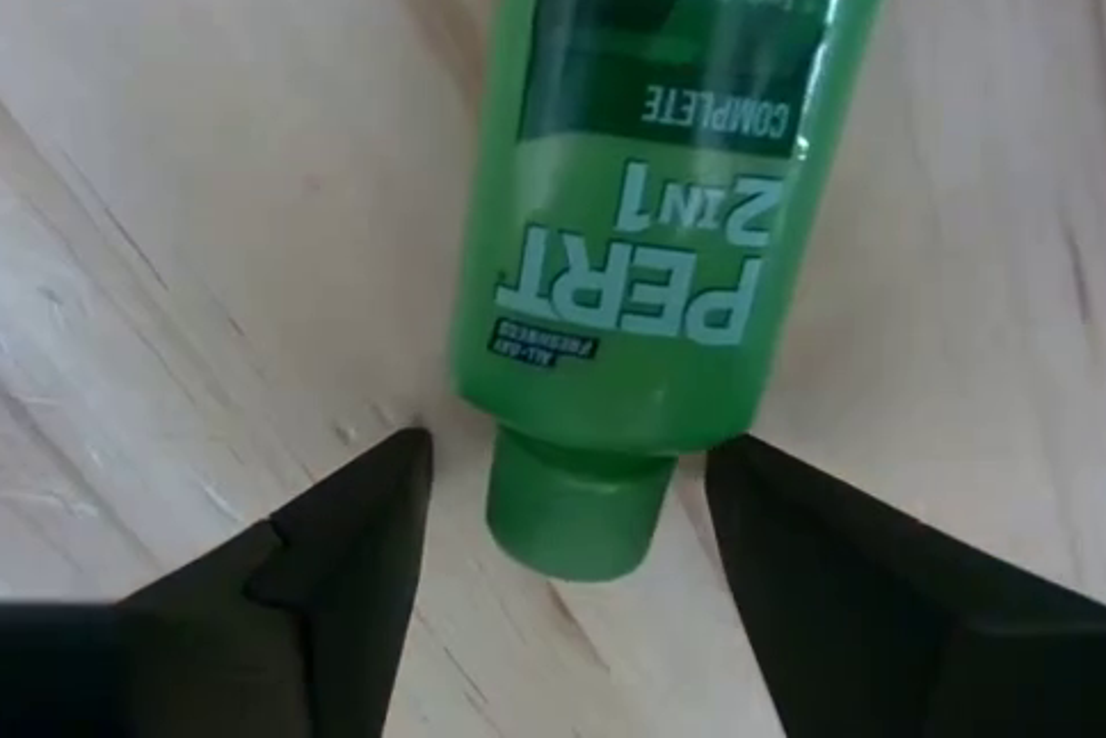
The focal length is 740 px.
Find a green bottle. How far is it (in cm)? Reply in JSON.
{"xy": [686, 19], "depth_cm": 6.3}
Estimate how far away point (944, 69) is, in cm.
8.5
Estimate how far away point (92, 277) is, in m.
0.091
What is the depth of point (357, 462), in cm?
9.0
